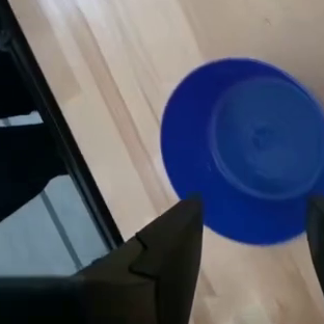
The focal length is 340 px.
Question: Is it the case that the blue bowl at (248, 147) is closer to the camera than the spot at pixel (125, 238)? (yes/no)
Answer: yes

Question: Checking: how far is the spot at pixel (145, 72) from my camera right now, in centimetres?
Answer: I'd estimate 28.3 centimetres.

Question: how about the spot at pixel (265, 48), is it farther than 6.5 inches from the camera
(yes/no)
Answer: yes

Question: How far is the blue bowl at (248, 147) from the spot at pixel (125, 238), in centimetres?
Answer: Somewhere around 18.7 centimetres.

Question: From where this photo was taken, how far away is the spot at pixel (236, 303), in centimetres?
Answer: The camera is 28.6 centimetres from the spot at pixel (236, 303).

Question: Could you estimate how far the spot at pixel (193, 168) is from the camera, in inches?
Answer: It's roughly 9.7 inches from the lens.

